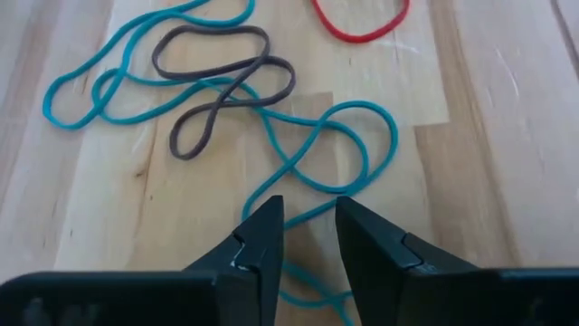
0.21 m — is the surface at <406, 88> closer than that to the camera?
=> Yep.
distance from camera to the surface at <111, 46>, in m?
=> Roughly 0.171 m.
When you look at this picture and think about how far things are from the camera, which would you say is nearer, the surface at <45, 53> or the surface at <355, 136>?
=> The surface at <355, 136>.
Tell me the distance from the viewpoint to the surface at <154, 261>. I need it in m.
=> Roughly 0.123 m.
Estimate the distance from the camera to the surface at <203, 192>. I need it in m.
=> Roughly 0.127 m.
